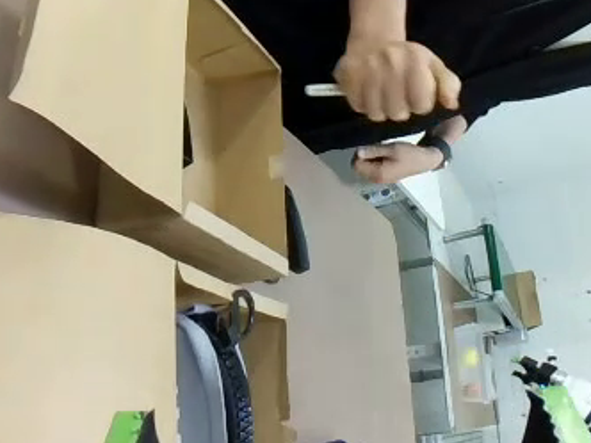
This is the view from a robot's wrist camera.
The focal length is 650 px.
- Tell me the distance between the camera and the point at 80,317. Measure in metres.
- 0.352 m
- What depth would a depth sensor at the camera report for the point at 148,315, in metres?
- 0.403 m
- Is the gap between the camera and the point at 292,411 smaller than 0.4 m? Write 1 for yes and 0 for no.
- 0
- Taking the point at 9,205 as the reference, how far behind it is the point at 250,312 in depth, in metres?
- 0.101 m
- Depth to the point at 269,242, please. Measure in metres.
- 0.622 m
